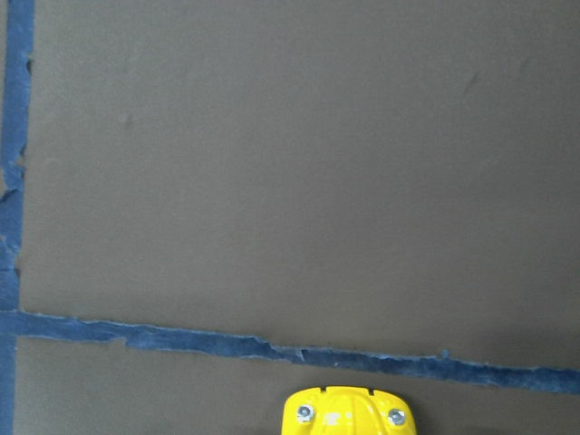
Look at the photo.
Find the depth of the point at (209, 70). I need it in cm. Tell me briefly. Somewhere near 15.3 cm.
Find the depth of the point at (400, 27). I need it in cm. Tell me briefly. Somewhere near 15.1 cm.
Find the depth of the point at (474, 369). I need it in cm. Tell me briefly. Somewhere near 16.0 cm.
